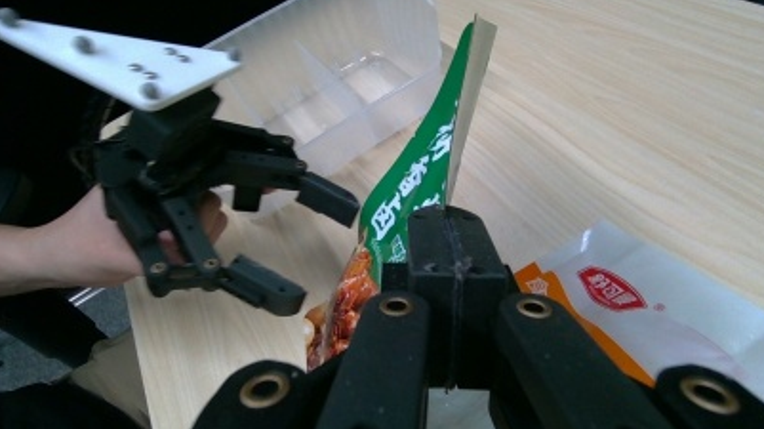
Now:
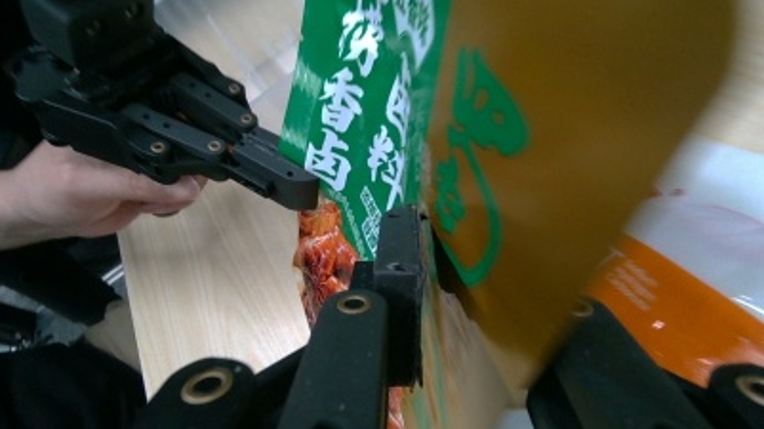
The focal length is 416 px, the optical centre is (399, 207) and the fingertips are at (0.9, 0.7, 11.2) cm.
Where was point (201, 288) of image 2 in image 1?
[211, 340]
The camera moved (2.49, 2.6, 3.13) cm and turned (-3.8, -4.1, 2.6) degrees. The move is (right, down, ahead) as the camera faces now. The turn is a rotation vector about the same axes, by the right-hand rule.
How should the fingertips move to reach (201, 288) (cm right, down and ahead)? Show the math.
Match in image 1: (211, 340)
Lens distortion: small
Corrected for the turn = (211, 340) rotated by (3.8, 4.1, -2.6) degrees = (254, 314)
Shift in x = 254 − 201 = 53 px
Pixels from centre = 254 − 399 = -145 px
Depth = (focal length × move right − pixels from centre × move ahead) ÷ shift = (416 × 2.49 − (-145) × 3.13) ÷ 53 = (1035.84 − (-453.85)) ÷ 53 = 1489.69 ÷ 53 = 28.1 cm
Right of the camera = (x − centre x) × depth ÷ focal length = (201 − 399) × 28.1 ÷ 416 = -13.4 cm
Down from the camera = (y − centre y) × depth ÷ focal length = (288 − 207) × 28.1 ÷ 416 = 5.5 cm
From the fingertips = (right, down, depth) − fingertips = (-13.4, 5.5, 28.1) − (0.9, 0.7, 11.2) = (-14.3, 4.8, 16.9) cm
Between the fingers? no
